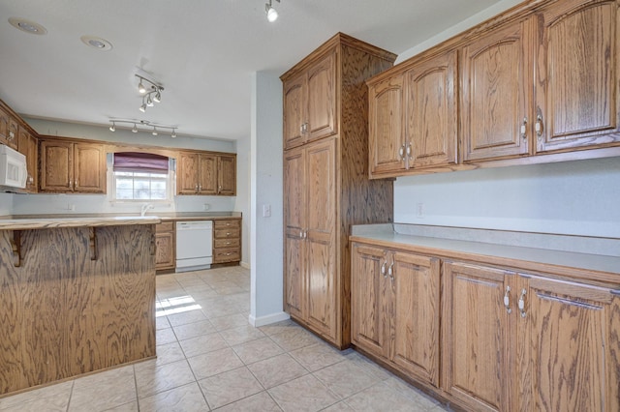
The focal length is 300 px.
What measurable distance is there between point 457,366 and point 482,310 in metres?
0.37

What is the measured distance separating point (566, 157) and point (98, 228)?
2.94 m

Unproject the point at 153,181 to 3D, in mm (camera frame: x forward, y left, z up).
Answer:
(5574, 2910, 459)

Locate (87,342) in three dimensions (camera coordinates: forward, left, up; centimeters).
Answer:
(218, 162, -100)

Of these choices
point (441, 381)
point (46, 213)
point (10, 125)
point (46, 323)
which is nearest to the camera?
point (441, 381)

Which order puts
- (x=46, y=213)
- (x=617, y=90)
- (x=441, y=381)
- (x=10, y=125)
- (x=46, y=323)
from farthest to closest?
(x=46, y=213)
(x=10, y=125)
(x=46, y=323)
(x=441, y=381)
(x=617, y=90)

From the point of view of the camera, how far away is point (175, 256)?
523cm

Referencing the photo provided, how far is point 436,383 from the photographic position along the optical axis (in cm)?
177

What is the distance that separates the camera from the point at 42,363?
2037 mm

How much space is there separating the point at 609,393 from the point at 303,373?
5.33 ft

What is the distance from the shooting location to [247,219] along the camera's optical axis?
5711mm

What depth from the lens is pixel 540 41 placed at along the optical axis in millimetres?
1479

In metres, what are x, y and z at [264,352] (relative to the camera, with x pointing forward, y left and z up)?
(2.45, 0.37, -1.20)

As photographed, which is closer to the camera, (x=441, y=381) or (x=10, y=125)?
(x=441, y=381)

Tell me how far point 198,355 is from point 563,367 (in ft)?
7.70

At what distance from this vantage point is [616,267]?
125cm

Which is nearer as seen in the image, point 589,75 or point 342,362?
point 589,75

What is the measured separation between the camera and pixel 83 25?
2.18m

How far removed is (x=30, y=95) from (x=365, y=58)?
12.8 feet

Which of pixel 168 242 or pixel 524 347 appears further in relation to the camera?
pixel 168 242

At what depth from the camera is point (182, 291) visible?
4176 mm

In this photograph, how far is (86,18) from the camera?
2.11 metres

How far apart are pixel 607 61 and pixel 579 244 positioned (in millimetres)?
911
